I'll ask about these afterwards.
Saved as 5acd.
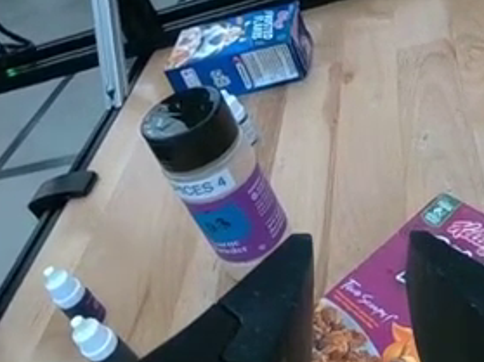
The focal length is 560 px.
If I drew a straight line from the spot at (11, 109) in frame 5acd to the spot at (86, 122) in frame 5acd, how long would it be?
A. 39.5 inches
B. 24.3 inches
B.

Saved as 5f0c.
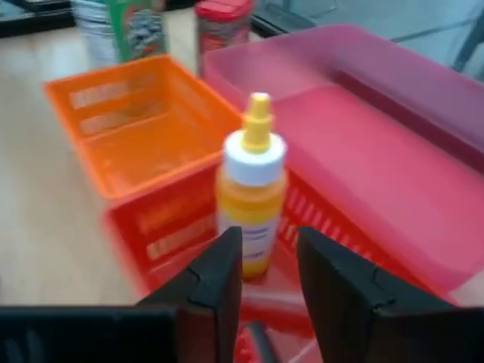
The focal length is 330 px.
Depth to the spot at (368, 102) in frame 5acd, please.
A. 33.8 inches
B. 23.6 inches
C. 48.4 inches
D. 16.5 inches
D.

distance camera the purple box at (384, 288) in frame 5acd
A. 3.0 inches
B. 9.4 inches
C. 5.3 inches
B.

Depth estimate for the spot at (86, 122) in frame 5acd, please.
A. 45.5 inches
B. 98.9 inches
B.

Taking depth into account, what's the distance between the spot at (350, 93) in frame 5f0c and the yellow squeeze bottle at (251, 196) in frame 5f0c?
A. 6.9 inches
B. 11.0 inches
B.

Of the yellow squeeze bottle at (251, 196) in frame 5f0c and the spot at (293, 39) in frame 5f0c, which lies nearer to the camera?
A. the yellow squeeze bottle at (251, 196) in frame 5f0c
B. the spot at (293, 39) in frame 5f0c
A.

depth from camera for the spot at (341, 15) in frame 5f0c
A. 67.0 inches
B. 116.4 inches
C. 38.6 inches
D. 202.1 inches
B.

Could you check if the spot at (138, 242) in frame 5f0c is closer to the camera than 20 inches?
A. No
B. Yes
B.

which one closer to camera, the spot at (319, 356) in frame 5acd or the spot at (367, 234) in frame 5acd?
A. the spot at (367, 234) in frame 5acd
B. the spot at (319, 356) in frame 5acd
B.

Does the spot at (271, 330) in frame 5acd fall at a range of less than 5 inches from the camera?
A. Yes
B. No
A.

